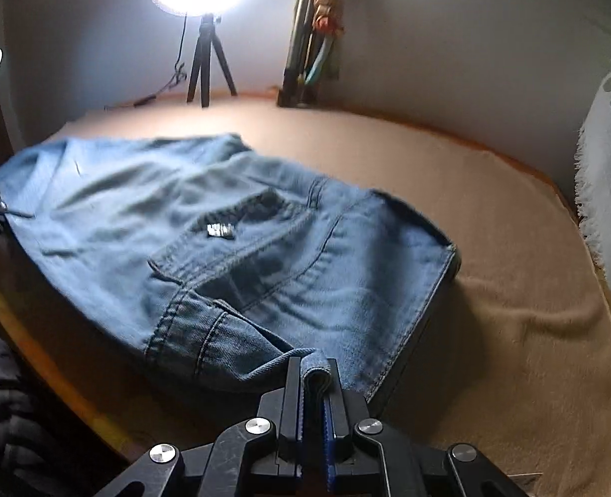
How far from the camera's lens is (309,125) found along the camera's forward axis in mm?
467

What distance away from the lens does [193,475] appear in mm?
56

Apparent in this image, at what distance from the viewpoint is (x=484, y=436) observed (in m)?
0.138

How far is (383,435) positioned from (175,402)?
0.127 m

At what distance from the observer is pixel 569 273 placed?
0.258 metres

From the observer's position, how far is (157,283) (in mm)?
167

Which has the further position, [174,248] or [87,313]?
[174,248]

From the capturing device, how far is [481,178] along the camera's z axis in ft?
1.303

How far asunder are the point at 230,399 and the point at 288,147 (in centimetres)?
33.9

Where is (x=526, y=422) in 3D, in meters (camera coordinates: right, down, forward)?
(0.149, 0.111, 0.142)

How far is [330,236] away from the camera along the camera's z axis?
0.209m

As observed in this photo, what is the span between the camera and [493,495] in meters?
0.043

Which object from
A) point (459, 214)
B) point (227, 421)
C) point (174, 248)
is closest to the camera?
point (227, 421)

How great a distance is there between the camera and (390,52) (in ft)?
1.590

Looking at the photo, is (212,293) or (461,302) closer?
(212,293)

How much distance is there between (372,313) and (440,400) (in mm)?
74

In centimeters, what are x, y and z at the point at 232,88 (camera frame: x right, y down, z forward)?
(-15.5, -34.6, 58.7)

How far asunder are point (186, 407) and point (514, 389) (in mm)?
215

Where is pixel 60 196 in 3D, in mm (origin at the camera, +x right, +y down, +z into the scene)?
(-294, -73, 283)

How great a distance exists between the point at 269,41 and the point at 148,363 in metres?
0.641

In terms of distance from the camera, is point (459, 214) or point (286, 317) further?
point (459, 214)

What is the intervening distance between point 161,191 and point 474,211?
1.112 feet

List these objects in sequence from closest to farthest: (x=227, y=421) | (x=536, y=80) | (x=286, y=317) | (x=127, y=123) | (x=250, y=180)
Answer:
(x=227, y=421)
(x=286, y=317)
(x=250, y=180)
(x=536, y=80)
(x=127, y=123)
